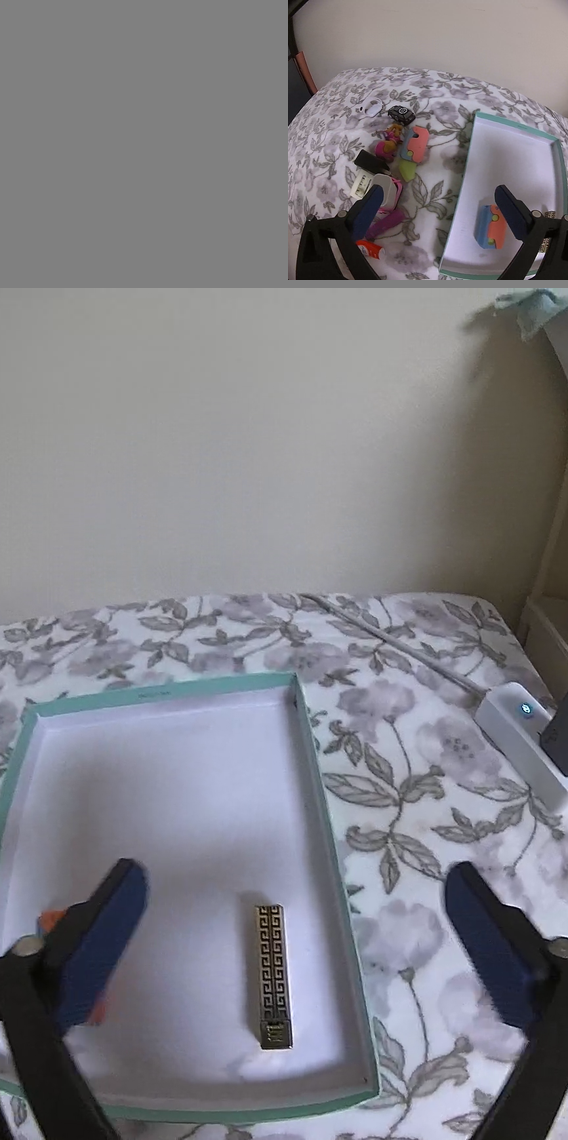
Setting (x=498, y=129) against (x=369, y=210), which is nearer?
(x=369, y=210)

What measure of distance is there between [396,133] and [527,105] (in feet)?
1.259

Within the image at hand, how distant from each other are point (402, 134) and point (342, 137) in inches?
6.46

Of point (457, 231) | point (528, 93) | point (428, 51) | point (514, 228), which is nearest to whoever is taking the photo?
point (514, 228)

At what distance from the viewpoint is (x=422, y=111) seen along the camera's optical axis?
306 millimetres

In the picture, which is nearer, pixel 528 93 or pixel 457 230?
pixel 457 230

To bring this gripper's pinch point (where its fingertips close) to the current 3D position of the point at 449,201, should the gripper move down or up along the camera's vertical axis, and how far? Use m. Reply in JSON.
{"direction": "down", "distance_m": 0.053}

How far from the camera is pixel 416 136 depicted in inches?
9.85

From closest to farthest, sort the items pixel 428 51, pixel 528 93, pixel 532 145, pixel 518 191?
pixel 518 191
pixel 532 145
pixel 528 93
pixel 428 51

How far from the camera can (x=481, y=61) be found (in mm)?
356

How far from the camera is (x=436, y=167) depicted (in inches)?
8.86

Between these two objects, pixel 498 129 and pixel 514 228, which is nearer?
pixel 514 228

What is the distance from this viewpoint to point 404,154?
0.222 metres

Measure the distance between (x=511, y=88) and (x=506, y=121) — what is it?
21.6 cm

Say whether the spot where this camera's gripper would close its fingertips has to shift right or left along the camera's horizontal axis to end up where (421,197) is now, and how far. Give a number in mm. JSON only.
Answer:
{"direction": "left", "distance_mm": 21}

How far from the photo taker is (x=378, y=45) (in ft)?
1.483

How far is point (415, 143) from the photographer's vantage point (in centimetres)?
23.3

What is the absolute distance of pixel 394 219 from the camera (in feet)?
0.554

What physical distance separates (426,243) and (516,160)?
8.75 inches

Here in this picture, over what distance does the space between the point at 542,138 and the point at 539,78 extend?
22.9cm

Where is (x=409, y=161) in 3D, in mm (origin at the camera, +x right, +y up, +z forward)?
(-31, -36, 219)

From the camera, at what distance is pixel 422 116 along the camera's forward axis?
0.298m

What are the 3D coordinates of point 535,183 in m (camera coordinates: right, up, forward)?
(0.205, -0.081, 0.181)

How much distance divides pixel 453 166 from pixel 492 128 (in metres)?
0.125

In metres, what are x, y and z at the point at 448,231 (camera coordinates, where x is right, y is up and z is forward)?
(0.029, -0.136, 0.162)

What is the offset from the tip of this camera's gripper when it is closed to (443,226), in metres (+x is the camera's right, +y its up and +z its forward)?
(0.012, -0.087, 0.039)

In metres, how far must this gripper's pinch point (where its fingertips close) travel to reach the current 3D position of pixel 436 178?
0.089
